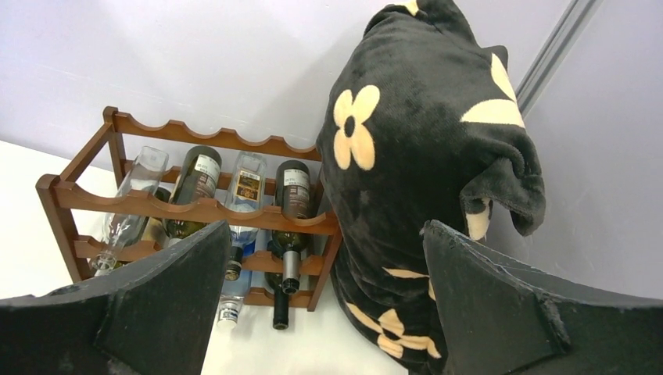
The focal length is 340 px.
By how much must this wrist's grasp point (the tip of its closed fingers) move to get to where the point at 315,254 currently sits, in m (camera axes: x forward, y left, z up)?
(0.489, 0.025, -0.107)

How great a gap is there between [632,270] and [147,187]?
2.330ft

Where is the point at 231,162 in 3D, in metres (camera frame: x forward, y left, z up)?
(0.716, 0.209, 0.055)

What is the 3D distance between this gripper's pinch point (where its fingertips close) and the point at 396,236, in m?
0.26

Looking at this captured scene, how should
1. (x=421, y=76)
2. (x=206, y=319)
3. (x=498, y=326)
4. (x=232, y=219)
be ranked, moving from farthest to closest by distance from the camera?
(x=232, y=219) → (x=421, y=76) → (x=206, y=319) → (x=498, y=326)

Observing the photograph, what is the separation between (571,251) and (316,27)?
1.753ft

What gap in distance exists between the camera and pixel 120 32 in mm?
660

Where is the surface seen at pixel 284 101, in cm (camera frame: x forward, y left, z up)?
(70.9, 9.4, 18.2)

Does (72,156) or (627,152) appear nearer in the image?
(627,152)

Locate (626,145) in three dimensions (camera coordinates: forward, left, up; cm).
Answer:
(38.8, -34.4, 5.0)

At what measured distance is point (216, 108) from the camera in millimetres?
737

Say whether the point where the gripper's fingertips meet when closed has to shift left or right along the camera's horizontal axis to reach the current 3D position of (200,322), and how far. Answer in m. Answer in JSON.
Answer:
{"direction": "left", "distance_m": 0.042}

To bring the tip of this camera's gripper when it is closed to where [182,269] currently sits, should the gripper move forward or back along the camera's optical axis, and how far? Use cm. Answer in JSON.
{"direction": "back", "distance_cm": 5.0}

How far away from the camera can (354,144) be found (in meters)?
0.38

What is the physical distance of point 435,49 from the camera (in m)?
0.39

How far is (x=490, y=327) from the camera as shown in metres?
0.09

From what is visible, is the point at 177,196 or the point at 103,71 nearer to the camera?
the point at 177,196

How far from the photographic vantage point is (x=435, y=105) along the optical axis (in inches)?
12.38

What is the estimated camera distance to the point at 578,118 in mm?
474

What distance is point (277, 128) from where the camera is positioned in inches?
29.43

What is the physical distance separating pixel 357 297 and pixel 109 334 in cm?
54.6

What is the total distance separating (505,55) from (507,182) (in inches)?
7.17

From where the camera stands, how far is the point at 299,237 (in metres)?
0.61

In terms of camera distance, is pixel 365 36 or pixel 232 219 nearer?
pixel 365 36

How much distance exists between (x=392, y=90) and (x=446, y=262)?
0.901 ft

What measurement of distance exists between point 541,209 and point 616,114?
0.27 m

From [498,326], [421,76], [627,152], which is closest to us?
[498,326]
